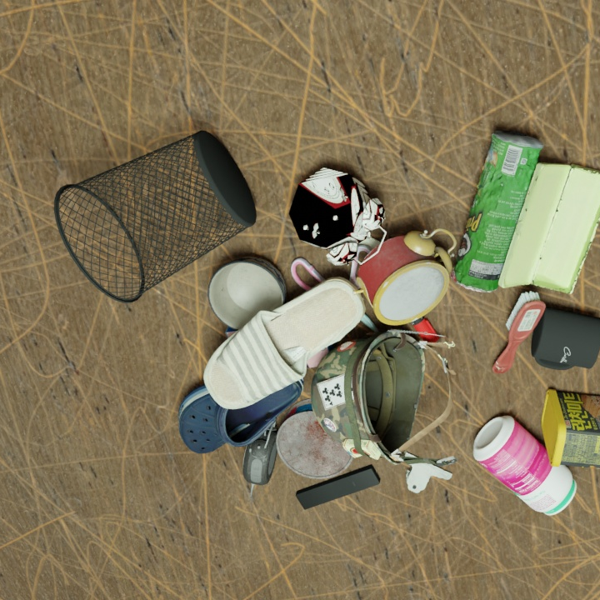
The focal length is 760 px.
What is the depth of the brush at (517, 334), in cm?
115.3
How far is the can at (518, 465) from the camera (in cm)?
122.6
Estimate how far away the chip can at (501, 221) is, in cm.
107.4
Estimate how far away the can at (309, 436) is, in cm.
126.2
